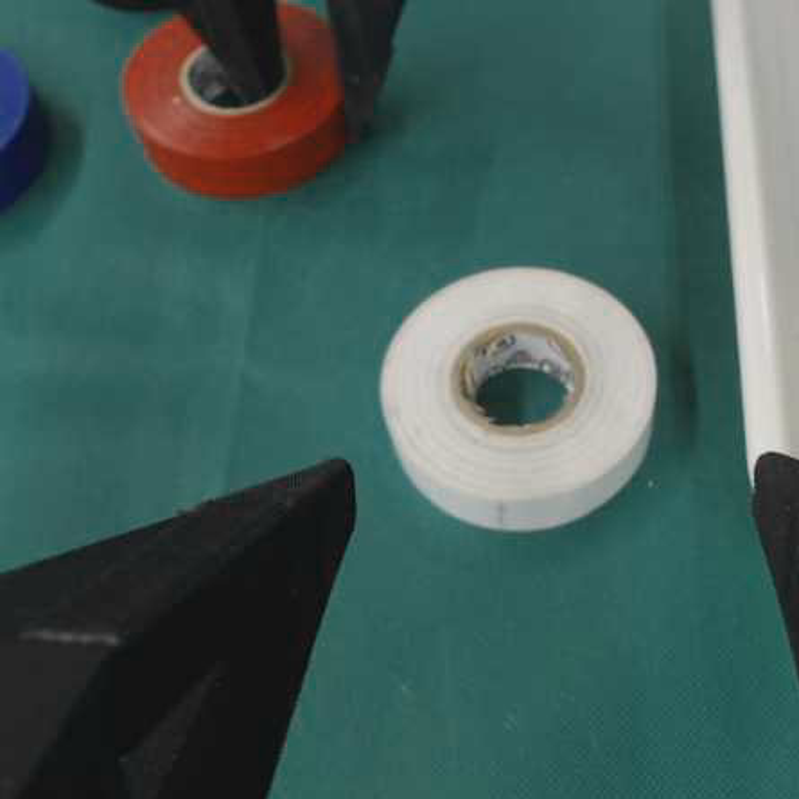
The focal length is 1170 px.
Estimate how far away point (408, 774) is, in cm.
28.2
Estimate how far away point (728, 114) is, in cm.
33.6
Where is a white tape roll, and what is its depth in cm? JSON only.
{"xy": [500, 476], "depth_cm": 30.2}
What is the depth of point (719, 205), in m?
0.369
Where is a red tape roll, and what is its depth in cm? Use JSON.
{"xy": [254, 151], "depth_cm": 36.0}
